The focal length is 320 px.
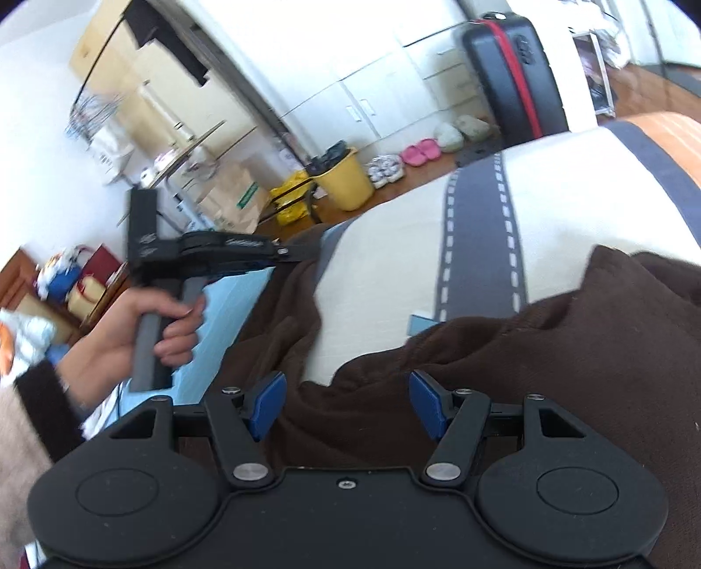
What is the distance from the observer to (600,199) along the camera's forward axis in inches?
6.45

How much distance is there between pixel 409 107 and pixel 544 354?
1.564m

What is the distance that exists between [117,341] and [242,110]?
1.685 m

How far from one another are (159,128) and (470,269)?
208.4 cm

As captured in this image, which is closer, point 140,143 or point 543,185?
point 543,185

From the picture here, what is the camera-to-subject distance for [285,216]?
1.640 m

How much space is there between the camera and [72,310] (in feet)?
3.510

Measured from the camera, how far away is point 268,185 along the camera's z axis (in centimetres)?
171.9

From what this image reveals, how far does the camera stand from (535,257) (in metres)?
0.176

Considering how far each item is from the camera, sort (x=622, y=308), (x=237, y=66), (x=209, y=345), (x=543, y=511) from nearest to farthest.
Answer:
(x=543, y=511), (x=622, y=308), (x=209, y=345), (x=237, y=66)

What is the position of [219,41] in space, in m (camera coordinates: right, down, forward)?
(-0.608, -1.255, 1.087)

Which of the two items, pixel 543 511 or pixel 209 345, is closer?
pixel 543 511

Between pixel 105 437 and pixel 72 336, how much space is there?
1.531m

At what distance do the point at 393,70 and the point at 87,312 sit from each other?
1.748 metres

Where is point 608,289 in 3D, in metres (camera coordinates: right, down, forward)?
(0.119, -0.007, 0.114)

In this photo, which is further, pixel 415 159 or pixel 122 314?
pixel 415 159

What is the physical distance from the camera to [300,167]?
163.8 centimetres

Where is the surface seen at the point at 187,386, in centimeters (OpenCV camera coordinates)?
(-19.2, 9.9, 35.3)

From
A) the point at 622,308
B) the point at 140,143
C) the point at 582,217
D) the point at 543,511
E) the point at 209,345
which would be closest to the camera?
the point at 543,511

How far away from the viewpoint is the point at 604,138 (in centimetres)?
19.1

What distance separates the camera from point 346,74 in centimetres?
123.7

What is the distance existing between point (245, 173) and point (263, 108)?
0.344m

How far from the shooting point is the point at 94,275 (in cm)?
119.1
